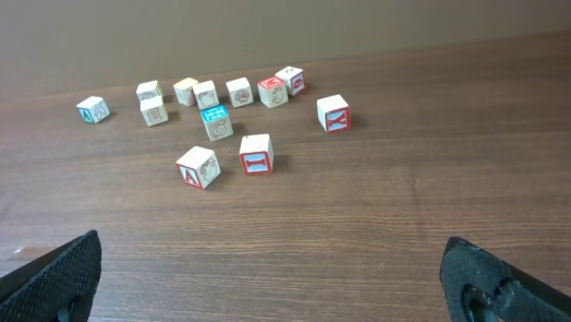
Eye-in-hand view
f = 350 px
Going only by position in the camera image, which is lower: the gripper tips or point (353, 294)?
point (353, 294)
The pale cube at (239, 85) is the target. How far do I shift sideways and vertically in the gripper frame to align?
48 mm left / 86 mm down
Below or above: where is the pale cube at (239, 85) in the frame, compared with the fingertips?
above
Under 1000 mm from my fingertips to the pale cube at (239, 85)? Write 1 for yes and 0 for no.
1
